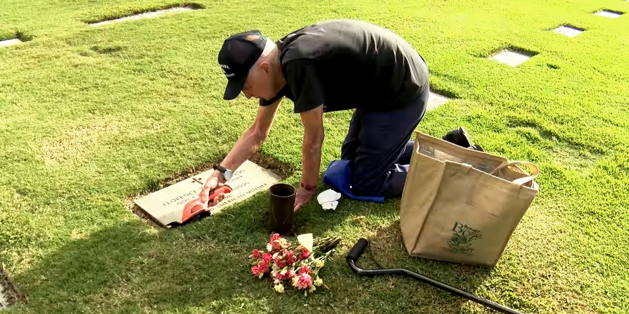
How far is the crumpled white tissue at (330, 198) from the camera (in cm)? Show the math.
Edge pixels: (316, 197), (341, 197)
Physical span parallel to the image plane ≈ 13.7 cm
Span in the image = 341 - 316 = 25 px
Focal length ≈ 480 px
Distance from the camera = focal length · physical span / span in the image = 480 · 13.7 / 25 = 263.0 cm
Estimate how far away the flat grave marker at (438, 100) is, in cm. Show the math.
Edge pixels: (428, 99), (450, 99)
Physical span parallel to the image plane ≈ 19.3 cm
Span in the image = 450 - 428 = 22 px
Distance from the camera = focal length · physical span / span in the image = 480 · 19.3 / 22 = 421.1 cm
